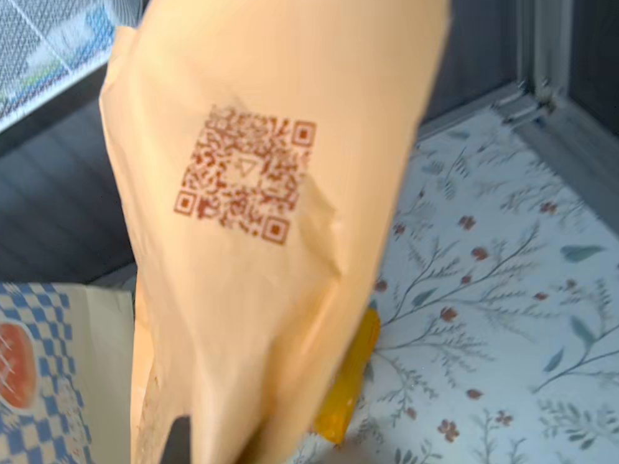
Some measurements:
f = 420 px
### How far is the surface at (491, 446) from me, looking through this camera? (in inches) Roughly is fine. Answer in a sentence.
The distance between the lens and the surface at (491, 446) is 17 inches.

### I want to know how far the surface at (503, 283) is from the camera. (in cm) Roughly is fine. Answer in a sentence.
The surface at (503, 283) sits 50 centimeters from the camera.

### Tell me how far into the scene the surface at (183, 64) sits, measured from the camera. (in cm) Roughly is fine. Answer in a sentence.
Measured from the camera, the surface at (183, 64) is 9 centimeters away.

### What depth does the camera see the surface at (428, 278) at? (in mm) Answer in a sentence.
Measured from the camera, the surface at (428, 278) is 522 millimeters away.

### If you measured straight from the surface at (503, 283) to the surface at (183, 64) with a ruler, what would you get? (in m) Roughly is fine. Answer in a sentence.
The distance separating the surface at (503, 283) and the surface at (183, 64) is roughly 0.47 meters.

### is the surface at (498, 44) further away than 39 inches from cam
No

